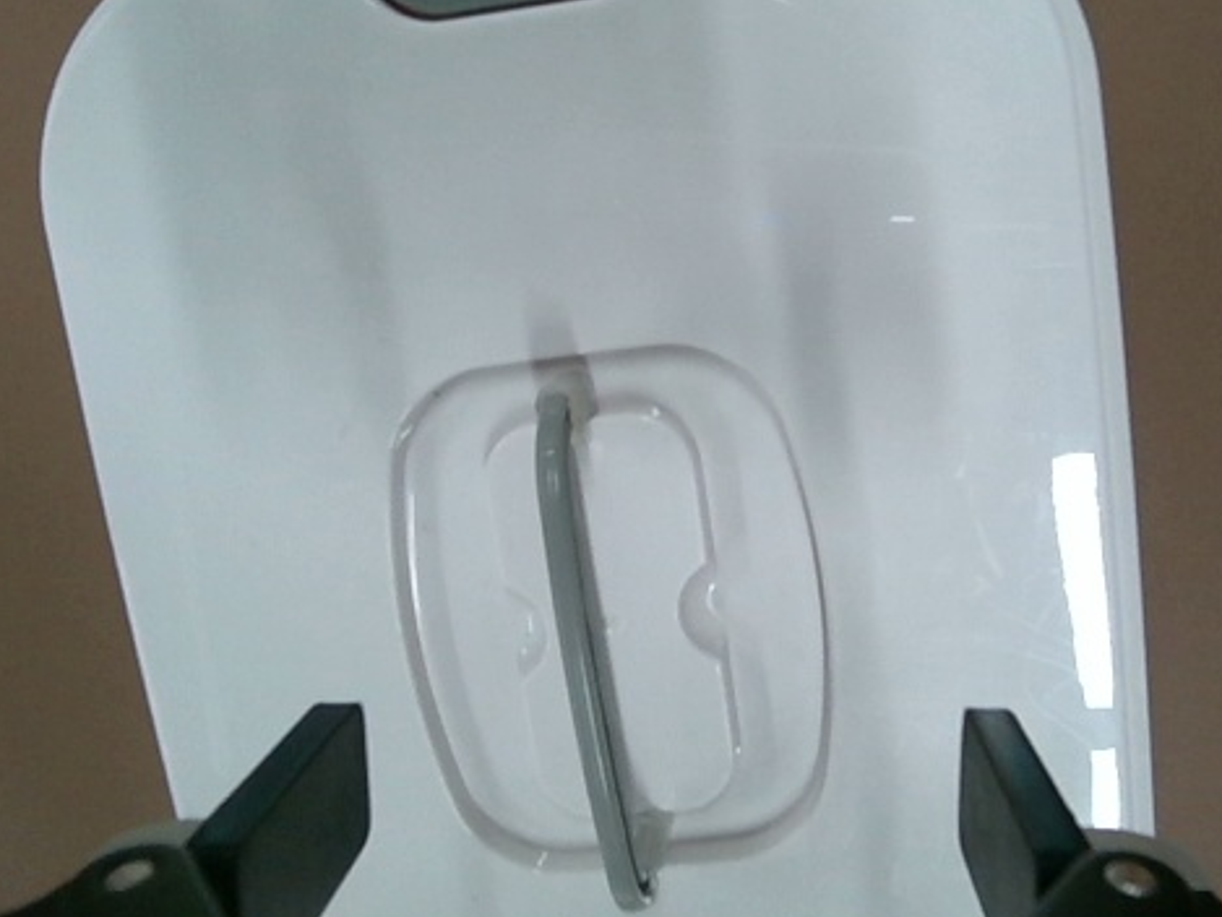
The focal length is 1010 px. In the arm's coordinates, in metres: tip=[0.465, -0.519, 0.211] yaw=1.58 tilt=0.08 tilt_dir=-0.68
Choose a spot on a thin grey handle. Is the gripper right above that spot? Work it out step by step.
Thin grey handle: at (577, 605)
Where the gripper would land: (696, 614)
Error right in the picture ≈ -0.026 m
Error up in the picture ≈ 0.003 m
Picture right, in the arm's axes = (cos(yaw), sin(yaw)) = (cos(1.58), sin(1.58)) = (-0.009, 1.000)
Picture up, in the arm's axes = (-sin(yaw), cos(yaw)) = (-1.000, -0.009)
Move = error right × picture right + error up × picture up = -0.026 × (-0.009, 1.000) + 0.003 × (-1.000, -0.009) = (-0.003, -0.026) m
Goal = tip + move = (0.465, -0.519) + (-0.003, -0.026) = (0.462, -0.545) m
Distance to move = √((-0.003)² + (-0.026)²) = 0.026 m
Lined up (within 0.02 m)? 0.026 ≥ 0.02, so no
